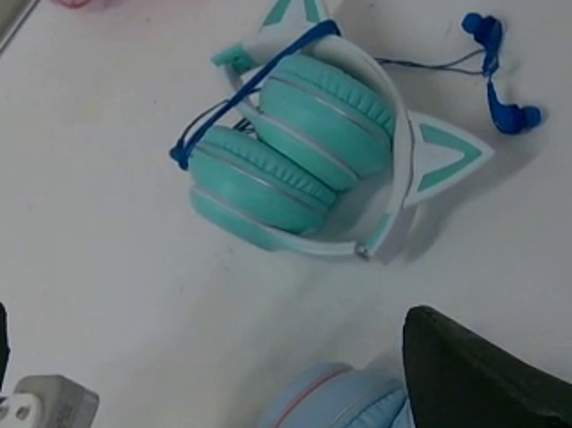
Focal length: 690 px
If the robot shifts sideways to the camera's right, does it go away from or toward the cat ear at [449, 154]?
toward
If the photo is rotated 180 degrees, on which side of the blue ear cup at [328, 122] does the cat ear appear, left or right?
left
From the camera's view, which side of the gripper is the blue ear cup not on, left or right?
left
